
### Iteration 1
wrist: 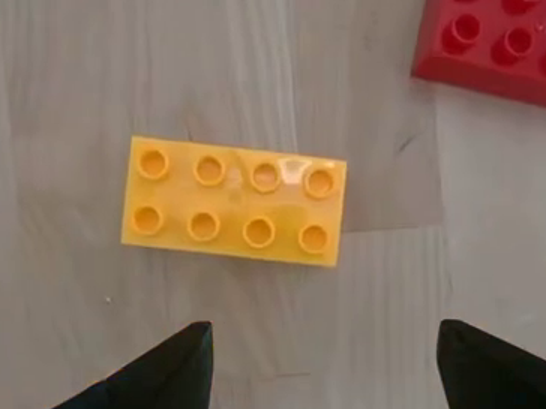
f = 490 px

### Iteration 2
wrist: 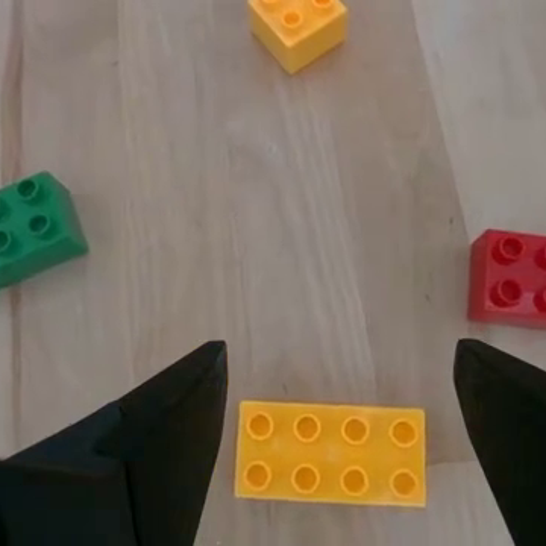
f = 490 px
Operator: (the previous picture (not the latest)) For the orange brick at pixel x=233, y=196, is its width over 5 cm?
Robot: no

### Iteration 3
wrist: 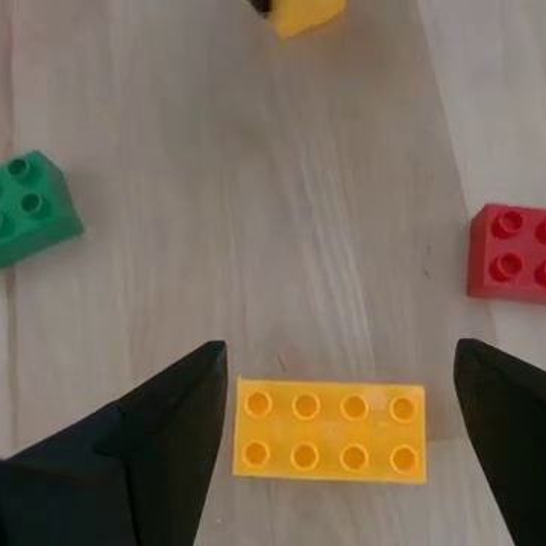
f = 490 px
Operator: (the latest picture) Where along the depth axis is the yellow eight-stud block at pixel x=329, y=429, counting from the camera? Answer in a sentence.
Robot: Along the camera's viewing axis, the yellow eight-stud block at pixel x=329, y=429 is 16.0 cm out.
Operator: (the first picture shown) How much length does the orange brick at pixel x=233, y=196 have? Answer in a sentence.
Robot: The actual length of the orange brick at pixel x=233, y=196 is close to 6.2 cm.
